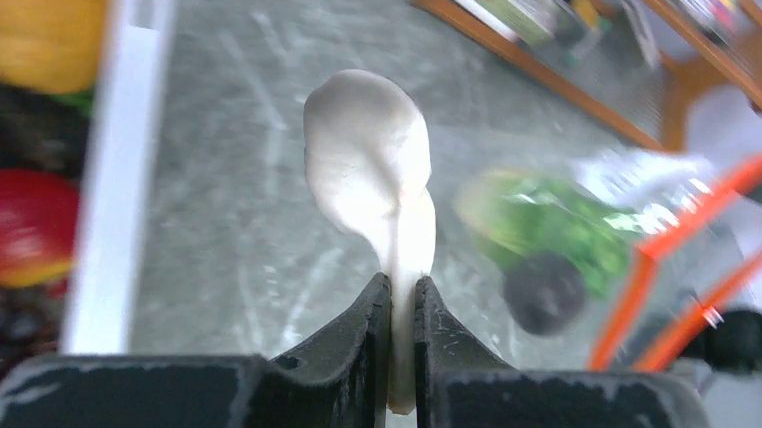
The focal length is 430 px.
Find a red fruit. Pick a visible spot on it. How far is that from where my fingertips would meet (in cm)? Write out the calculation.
Where the fingertips would meet: at (405, 282), depth ≈ 14.9 cm
Red fruit: at (39, 198), depth ≈ 25.6 cm
Forward = object depth - fingertip depth = 25.6 - 14.9 = 10.7 cm
Right of the fingertips ≈ -22.4 cm
Down from the fingertips ≈ -3.7 cm
Total distance = √(forward² + right² + down²) = √(10.7² + (-22.4)² + (-3.7)²) = 25.1 cm
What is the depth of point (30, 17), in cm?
21.7
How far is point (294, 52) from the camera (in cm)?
41.5
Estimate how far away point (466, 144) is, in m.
0.509
